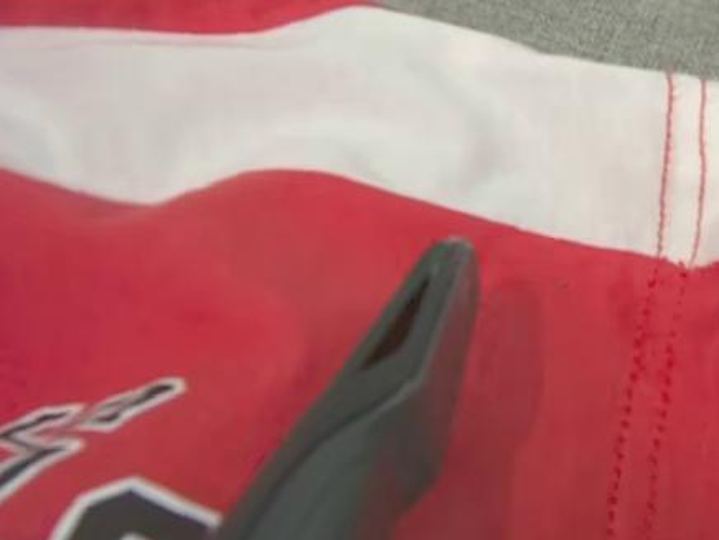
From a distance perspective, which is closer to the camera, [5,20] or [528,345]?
[528,345]

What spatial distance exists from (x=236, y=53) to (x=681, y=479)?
0.370 feet

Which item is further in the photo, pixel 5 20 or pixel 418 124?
pixel 5 20

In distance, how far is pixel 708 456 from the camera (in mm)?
109

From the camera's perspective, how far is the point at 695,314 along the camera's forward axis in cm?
11.3

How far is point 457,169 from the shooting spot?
0.137m

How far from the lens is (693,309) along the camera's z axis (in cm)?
11.4

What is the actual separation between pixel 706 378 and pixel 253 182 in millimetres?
85

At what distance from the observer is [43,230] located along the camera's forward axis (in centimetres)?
16.7

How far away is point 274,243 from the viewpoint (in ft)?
0.473

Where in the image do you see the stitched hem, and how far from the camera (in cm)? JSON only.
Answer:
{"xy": [691, 380], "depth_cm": 11.2}

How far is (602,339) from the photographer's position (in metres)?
0.119

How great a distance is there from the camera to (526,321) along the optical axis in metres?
0.125

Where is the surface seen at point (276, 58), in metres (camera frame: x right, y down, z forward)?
(-0.015, -0.040, 0.161)

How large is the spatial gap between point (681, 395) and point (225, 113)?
3.86 inches

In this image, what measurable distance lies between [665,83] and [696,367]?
46 mm

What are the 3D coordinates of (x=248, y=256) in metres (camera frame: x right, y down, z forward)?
(-0.017, -0.002, 0.145)
